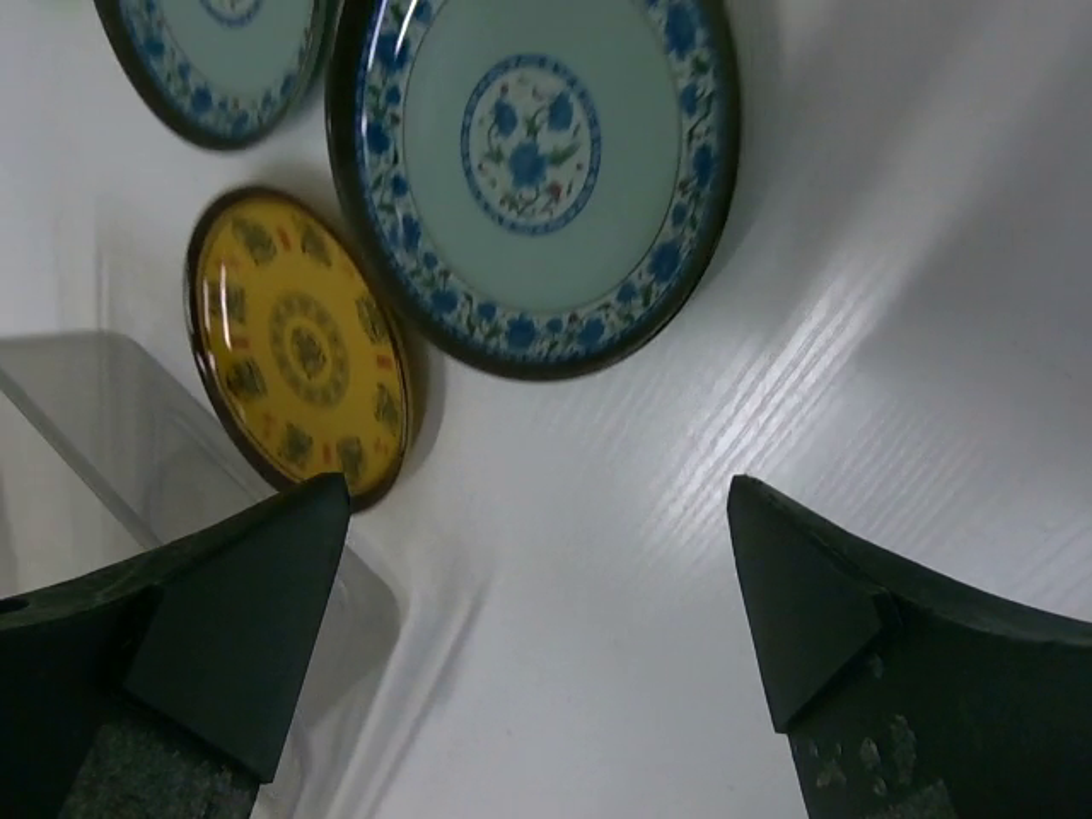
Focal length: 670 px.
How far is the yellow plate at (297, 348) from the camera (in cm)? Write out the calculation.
Actual size ≈ 15.2 cm
Opposite edges: (209, 205), (382, 496)
Size in the image = √((382 − 209)² + (496 − 205)²) = 339 px
Depth = focal length × actual size / size in the image = 670 × 15.2 / 339 = 30.0 cm
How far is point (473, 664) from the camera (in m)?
0.323
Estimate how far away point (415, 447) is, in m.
0.296
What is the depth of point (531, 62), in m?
0.204
